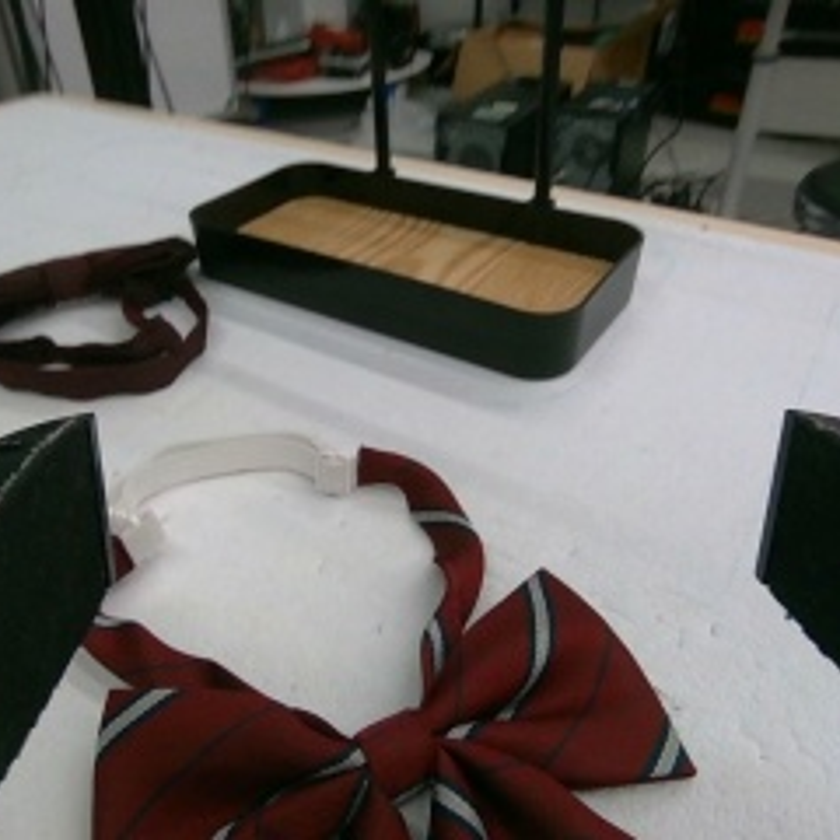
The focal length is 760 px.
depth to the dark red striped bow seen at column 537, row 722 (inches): 7
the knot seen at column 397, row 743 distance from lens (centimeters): 16
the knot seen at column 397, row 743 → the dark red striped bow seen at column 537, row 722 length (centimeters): 3
